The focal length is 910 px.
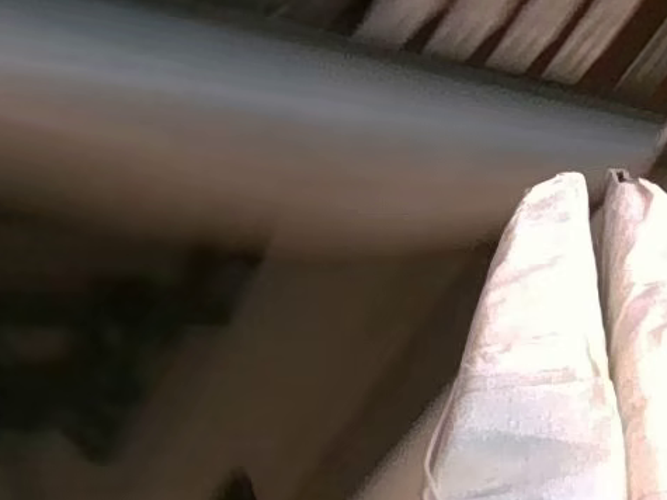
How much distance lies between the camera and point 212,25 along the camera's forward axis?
0.197 metres

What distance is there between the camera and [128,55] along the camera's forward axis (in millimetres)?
188

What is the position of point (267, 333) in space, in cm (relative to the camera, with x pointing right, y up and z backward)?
(-2.1, -2.8, -31.1)

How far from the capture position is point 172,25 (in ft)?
0.628

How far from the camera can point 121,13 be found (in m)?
0.185

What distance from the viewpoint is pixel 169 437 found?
34.0cm

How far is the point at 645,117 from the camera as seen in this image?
0.277m

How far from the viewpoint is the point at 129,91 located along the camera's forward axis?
192 millimetres

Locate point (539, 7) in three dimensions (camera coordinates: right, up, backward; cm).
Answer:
(5.3, 6.3, -22.9)

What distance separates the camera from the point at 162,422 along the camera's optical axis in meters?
0.330

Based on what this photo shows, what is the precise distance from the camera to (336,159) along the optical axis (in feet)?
0.760
